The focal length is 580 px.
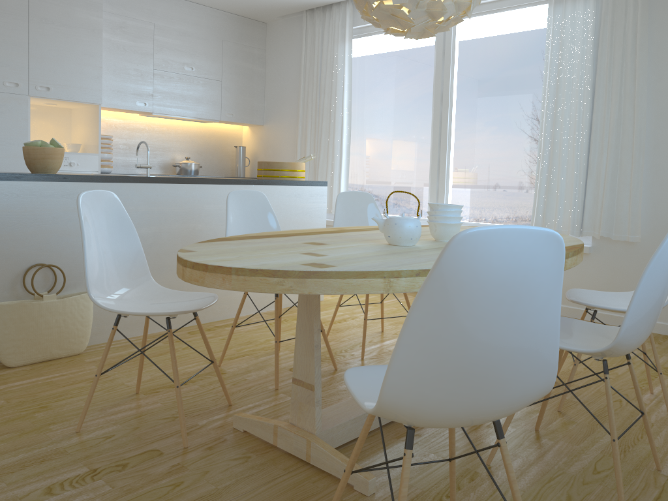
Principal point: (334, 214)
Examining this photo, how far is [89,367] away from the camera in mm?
2864

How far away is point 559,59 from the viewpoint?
13.9 ft

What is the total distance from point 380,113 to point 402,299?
1874 mm

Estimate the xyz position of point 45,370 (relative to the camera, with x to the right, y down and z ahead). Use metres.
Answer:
(-1.40, 0.76, 2.80)

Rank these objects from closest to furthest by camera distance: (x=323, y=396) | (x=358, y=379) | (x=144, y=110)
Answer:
(x=358, y=379), (x=323, y=396), (x=144, y=110)

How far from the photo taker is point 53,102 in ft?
16.2

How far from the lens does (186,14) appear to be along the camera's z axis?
228 inches

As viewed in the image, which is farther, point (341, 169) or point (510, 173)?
point (341, 169)

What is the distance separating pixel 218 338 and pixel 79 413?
3.88 feet

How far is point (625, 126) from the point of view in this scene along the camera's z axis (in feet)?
13.0

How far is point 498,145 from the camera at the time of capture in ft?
15.7

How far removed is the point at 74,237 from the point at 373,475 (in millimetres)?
2087

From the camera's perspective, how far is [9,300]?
2902 millimetres

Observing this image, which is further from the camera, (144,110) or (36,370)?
(144,110)

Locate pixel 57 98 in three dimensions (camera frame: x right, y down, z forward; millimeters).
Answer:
(-2268, -951, 4740)

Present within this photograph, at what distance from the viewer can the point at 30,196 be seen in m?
2.94

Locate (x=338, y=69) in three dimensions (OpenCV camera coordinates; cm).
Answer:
(4, -143, 571)

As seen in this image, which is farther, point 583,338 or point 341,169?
point 341,169

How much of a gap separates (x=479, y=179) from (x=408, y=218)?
287 centimetres

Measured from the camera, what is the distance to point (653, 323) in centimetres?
185

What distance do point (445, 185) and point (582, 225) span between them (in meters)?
1.28

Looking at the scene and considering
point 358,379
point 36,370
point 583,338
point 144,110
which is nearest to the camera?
point 358,379

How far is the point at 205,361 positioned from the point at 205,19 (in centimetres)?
409
